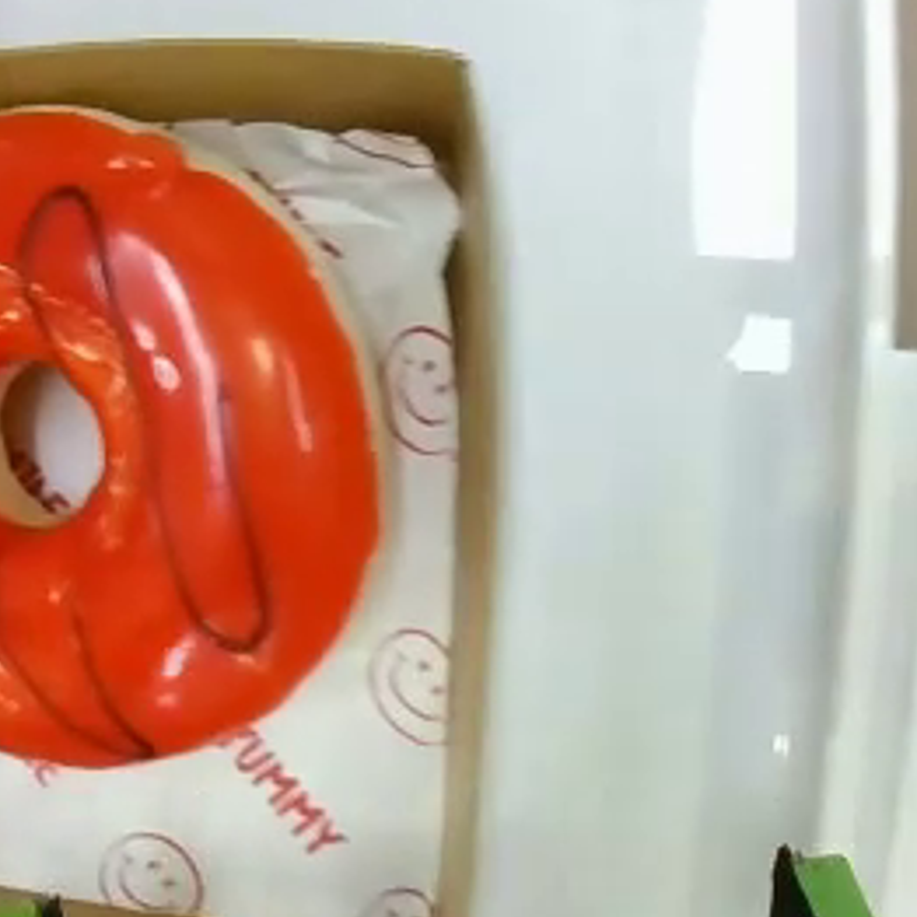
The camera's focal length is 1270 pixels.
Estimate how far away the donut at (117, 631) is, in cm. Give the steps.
True span ~ 8.8 cm
Edge pixels: (77, 110), (77, 764)
Span in pixels = 764 - 110 = 654 px
Distance from the camera = focal length * true span / span in pixels = 1270 * 8.8 / 654 = 17.1 cm
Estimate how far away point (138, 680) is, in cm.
16.4
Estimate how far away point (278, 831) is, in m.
0.201
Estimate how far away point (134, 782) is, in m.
0.206
